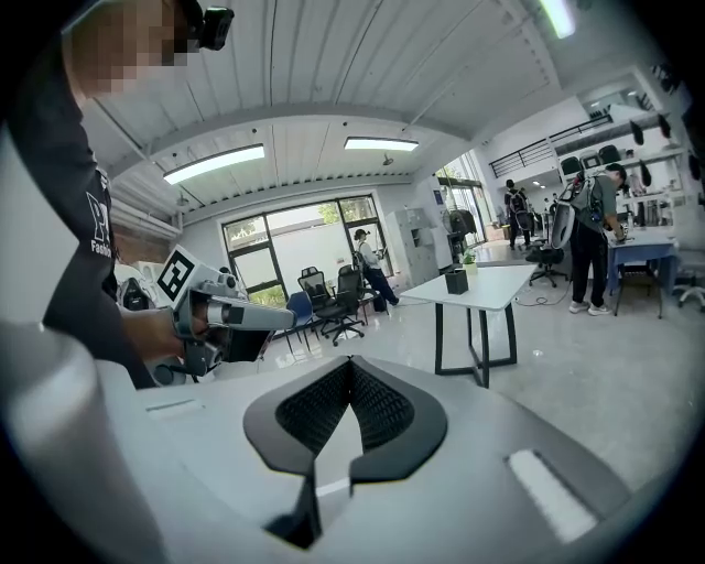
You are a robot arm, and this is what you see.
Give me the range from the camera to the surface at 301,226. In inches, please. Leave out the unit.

137.8

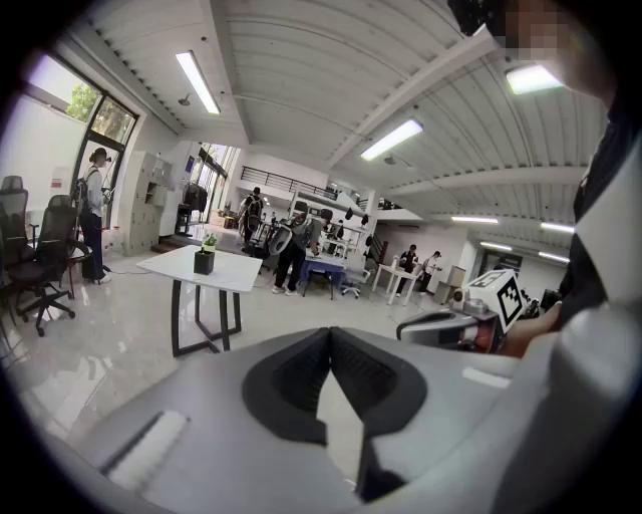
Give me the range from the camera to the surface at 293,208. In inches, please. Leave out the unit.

115.9

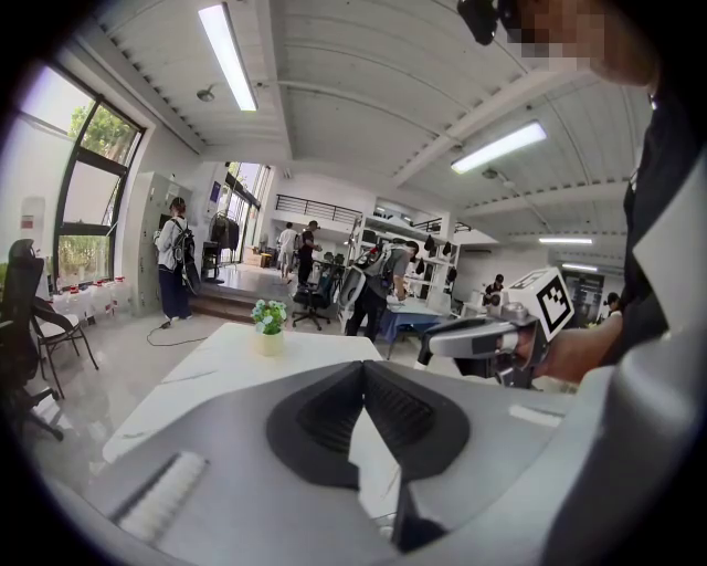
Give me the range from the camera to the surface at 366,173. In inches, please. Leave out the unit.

111.5

